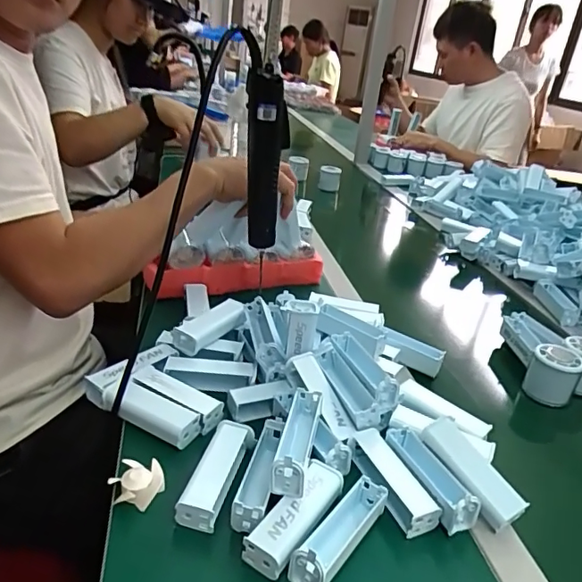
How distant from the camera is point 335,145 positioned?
6.453 feet

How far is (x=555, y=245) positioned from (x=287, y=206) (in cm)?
55.9

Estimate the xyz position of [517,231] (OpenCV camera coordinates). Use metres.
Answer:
(0.471, -0.124, 1.052)

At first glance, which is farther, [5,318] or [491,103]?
[491,103]

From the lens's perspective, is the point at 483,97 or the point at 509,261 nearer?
the point at 509,261

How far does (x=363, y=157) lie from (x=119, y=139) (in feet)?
3.04

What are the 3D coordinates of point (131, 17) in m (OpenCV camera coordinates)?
(-0.384, -0.660, 1.217)

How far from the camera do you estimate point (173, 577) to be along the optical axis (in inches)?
15.10

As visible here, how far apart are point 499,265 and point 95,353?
2.468 feet

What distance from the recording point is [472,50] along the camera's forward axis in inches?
67.45

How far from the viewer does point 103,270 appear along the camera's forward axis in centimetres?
56.5

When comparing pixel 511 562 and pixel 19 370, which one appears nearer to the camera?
pixel 511 562

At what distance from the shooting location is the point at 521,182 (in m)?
1.25

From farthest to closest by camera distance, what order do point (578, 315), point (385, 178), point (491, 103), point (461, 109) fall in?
point (461, 109), point (491, 103), point (385, 178), point (578, 315)

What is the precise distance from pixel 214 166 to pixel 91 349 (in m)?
0.33

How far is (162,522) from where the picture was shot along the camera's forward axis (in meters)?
0.42

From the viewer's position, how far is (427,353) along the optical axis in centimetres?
63.3

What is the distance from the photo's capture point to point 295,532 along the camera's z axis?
39.1 centimetres

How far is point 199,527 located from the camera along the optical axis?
0.41 metres

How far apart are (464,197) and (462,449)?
0.93 meters

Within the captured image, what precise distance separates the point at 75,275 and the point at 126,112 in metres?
0.58

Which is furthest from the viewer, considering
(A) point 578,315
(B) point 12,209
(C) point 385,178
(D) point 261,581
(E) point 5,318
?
(C) point 385,178

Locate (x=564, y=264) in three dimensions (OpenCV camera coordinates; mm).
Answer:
(465, -45, 858)
